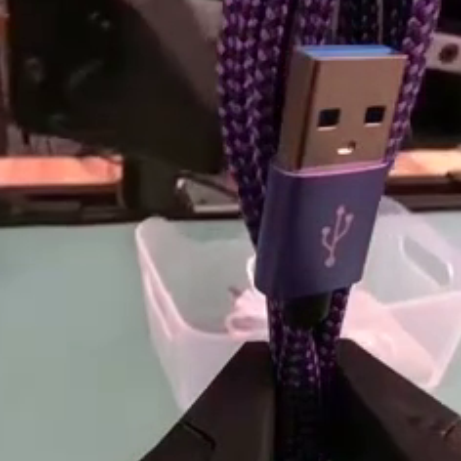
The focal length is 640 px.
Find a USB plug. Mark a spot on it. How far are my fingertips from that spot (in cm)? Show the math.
Where the fingertips would meet: at (310, 376), depth ~ 10.9 cm
USB plug: at (331, 153), depth ~ 7.7 cm
Ahead = object depth - fingertip depth = 7.7 - 10.9 = -3.2 cm
Right of the fingertips ~ -0.1 cm
Down from the fingertips ~ -3.2 cm
Total distance = sqrt(ahead**2 + right**2 + down**2) = sqrt((-3.2)**2 + (-0.1)**2 + (-3.2)**2) = 4.5 cm
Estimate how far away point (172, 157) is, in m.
0.13
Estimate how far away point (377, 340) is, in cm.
36.8
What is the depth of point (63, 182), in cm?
59.4
